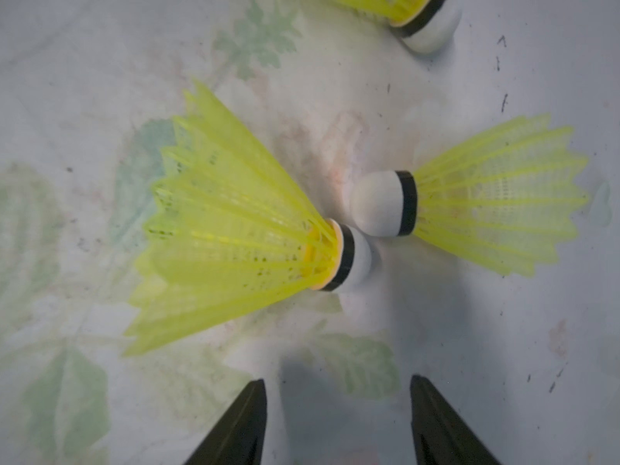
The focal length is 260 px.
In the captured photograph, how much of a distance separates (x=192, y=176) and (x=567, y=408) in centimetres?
32.1

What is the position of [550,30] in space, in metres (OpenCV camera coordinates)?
(0.159, -0.124, 0.163)

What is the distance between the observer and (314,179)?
0.391 feet

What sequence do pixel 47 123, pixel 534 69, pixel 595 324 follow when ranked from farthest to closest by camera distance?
1. pixel 595 324
2. pixel 534 69
3. pixel 47 123

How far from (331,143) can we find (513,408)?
21.8cm

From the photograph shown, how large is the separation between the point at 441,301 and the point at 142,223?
5.98 inches

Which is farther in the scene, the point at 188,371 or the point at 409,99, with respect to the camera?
the point at 409,99

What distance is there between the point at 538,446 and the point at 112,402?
0.942 feet

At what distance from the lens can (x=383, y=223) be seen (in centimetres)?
11.0

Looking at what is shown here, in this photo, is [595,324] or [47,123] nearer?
[47,123]

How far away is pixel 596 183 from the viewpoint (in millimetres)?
192

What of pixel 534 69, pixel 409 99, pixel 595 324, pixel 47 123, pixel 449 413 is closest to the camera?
pixel 449 413

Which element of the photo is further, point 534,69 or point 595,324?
point 595,324

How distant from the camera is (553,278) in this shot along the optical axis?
0.597ft

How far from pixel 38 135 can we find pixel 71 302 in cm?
5.2

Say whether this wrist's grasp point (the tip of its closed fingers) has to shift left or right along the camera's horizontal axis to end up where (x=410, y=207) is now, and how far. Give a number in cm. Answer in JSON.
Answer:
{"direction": "right", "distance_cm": 3.4}

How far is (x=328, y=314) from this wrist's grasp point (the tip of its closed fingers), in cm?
3.5

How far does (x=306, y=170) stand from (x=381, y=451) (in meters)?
0.147

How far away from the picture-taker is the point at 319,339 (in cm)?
12.5

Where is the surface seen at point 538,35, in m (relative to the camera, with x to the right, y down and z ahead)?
(0.147, -0.118, 0.159)

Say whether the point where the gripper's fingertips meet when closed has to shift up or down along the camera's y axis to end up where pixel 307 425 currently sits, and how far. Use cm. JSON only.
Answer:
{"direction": "down", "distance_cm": 3.5}

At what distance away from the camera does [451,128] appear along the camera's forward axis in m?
0.142

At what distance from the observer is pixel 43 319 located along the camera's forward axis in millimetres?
93

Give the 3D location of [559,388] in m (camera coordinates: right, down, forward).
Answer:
(0.203, 0.118, 0.194)

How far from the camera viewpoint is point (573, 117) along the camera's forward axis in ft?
0.580

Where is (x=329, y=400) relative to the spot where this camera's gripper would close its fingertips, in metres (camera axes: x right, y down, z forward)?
(0.002, 0.026, 0.035)

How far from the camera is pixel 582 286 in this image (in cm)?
19.5
